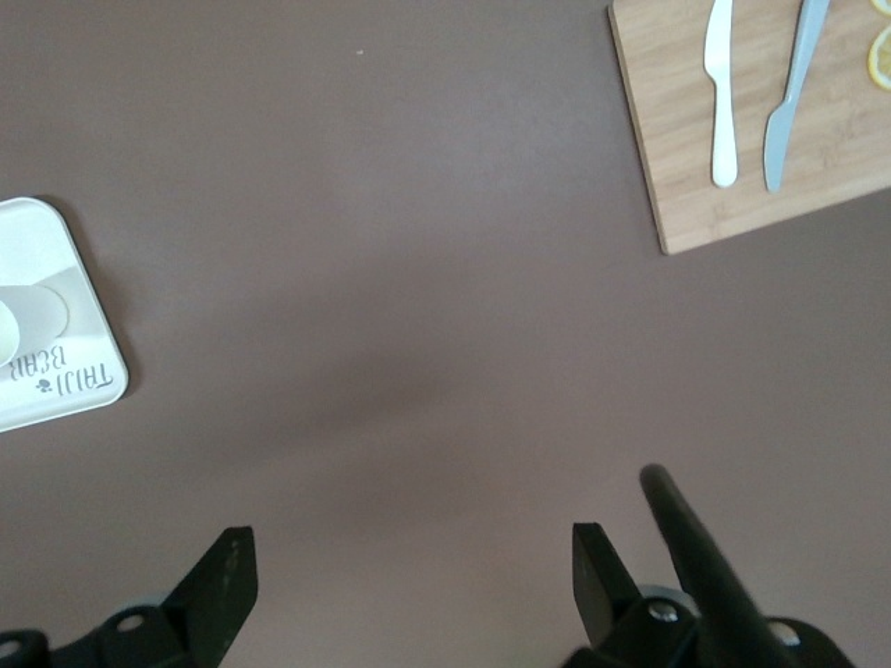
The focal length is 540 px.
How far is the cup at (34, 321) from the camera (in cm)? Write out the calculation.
Physical size ≈ 6.9 cm
Edges: (34, 285), (34, 351)
Size in the image = 351 − 285 = 66 px
Distance = focal length × physical size / size in the image = 540 × 6.9 / 66 = 56.5 cm
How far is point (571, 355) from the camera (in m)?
0.567
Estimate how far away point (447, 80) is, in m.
0.504
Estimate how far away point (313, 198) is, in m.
0.529
